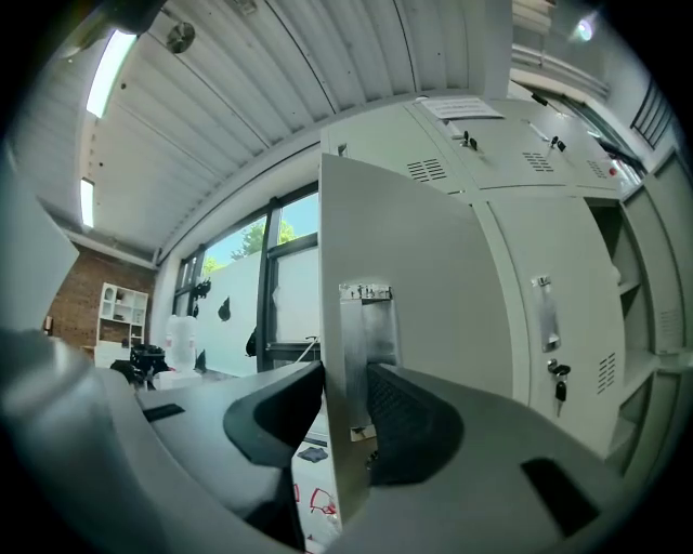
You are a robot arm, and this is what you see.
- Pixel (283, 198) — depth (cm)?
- It's about 161.6 centimetres away.
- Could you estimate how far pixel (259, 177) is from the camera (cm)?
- I'd say 138.4 centimetres.
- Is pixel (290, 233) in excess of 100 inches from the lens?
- No.
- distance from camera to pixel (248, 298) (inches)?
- 56.9 inches, roughly.
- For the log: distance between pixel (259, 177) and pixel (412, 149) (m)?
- About 1.678 metres.
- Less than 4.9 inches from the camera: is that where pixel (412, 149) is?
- No.
